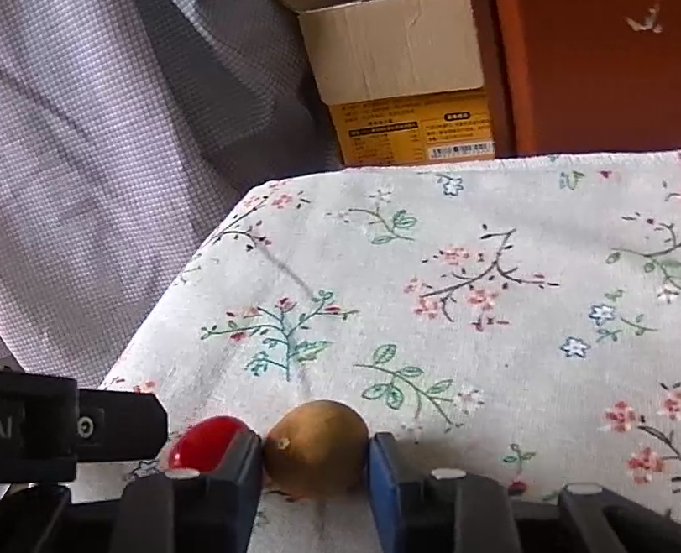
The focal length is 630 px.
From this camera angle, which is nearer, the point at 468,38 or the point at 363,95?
the point at 468,38

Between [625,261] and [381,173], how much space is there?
0.122 metres

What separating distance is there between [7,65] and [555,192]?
36.3cm

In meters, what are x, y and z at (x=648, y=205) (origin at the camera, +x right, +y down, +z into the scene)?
(0.125, -0.030, 0.232)

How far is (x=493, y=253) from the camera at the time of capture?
23.7 centimetres

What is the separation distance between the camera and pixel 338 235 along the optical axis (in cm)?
27.0

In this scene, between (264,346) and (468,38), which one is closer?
(264,346)

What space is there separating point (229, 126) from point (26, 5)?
0.170 metres

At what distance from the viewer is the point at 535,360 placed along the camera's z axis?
0.191 m

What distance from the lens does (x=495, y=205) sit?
0.258 metres

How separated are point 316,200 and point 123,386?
123 mm

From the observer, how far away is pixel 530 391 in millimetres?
182

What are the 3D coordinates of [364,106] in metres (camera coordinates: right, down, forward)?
(0.017, -0.123, 0.442)

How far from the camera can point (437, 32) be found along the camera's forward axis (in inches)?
14.82

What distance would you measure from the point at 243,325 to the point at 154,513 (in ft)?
0.511

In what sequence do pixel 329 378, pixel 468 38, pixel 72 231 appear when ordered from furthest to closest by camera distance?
pixel 72 231
pixel 468 38
pixel 329 378

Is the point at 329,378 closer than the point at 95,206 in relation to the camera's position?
Yes

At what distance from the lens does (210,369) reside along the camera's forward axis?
22.0cm

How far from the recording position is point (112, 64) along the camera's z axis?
1.219 feet

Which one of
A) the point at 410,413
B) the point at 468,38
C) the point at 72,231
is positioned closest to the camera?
the point at 410,413

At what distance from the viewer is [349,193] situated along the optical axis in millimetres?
285

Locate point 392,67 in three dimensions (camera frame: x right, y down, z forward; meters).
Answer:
(0.035, -0.138, 0.398)

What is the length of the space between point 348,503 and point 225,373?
0.074 m
